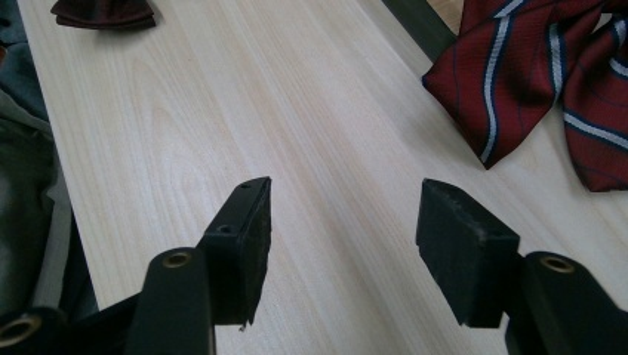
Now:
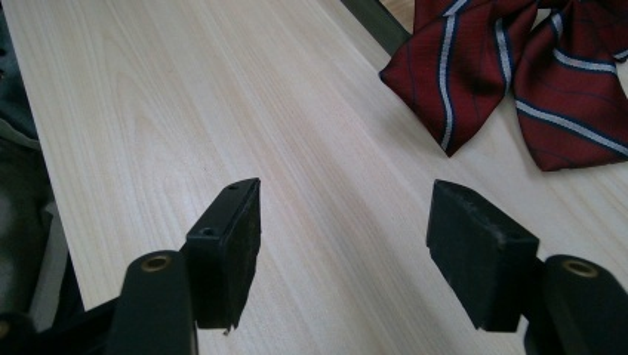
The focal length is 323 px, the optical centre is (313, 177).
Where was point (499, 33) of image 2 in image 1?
[554, 38]
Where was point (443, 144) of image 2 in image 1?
[483, 156]
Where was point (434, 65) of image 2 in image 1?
[480, 71]
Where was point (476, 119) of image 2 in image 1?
[520, 131]
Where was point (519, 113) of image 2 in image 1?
[566, 126]
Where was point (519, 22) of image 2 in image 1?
[577, 28]
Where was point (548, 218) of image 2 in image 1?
[591, 241]
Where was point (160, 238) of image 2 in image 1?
[177, 238]
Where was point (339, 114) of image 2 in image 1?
[371, 117]
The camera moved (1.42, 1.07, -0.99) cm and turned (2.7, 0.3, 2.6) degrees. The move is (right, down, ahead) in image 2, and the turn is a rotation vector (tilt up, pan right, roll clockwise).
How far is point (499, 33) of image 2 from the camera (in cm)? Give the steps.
Same point in image 1: (554, 38)
Lens distortion: small
Without the rotation = (554, 38) rotated by (-2.7, -0.3, -2.6) degrees = (541, 46)
Shift in x = 541 − 499 = 42 px
Pixels from centre = 541 − 313 = 228 px
Depth = (focal length × move right − pixels from centre × move ahead) / shift = (323 × 1.42 − 228 × (-0.99)) / 42 = (458.66 − (-225.72)) / 42 = 684.38 / 42 = 16.3 cm
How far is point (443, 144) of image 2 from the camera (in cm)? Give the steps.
Same point in image 1: (483, 156)
Lens distortion: small
Without the rotation = (483, 156) rotated by (-2.7, -0.3, -2.6) degrees = (480, 164)
Shift in x = 480 − 443 = 37 px
Pixels from centre = 480 − 313 = 167 px
Depth = (focal length × move right − pixels from centre × move ahead) / shift = (323 × 1.42 − 167 × (-0.99)) / 37 = (458.66 − (-165.33)) / 37 = 623.99 / 37 = 16.9 cm
